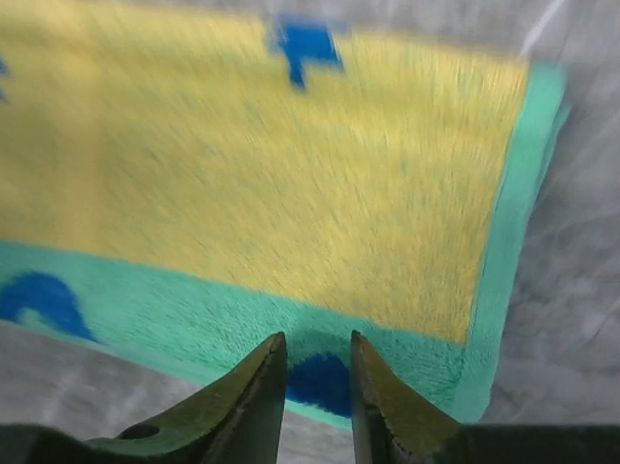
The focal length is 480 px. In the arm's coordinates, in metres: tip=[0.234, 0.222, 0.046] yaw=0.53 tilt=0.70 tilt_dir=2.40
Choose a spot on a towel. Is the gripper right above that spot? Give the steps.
Towel: at (174, 184)
Spot straight below the gripper: (320, 342)
Offset right in the image ≈ -0.051 m
Offset up in the image ≈ 0.050 m
Image right, in the arm's axes = (cos(yaw), sin(yaw)) = (cos(0.53), sin(0.53)) = (0.863, 0.506)
Image up, in the arm's axes = (-sin(yaw), cos(yaw)) = (-0.506, 0.863)
Move = offset right × image right + offset up × image up = -0.051 × (0.863, 0.506) + 0.050 × (-0.506, 0.863) = (-0.069, 0.017) m
Target = tip + move = (0.234, 0.222) + (-0.069, 0.017) = (0.165, 0.239) m
Length of the move = √((-0.069)² + 0.017²) = 0.071 m
Lined up (within 0.02 m)? 0.071 ≥ 0.02, so no
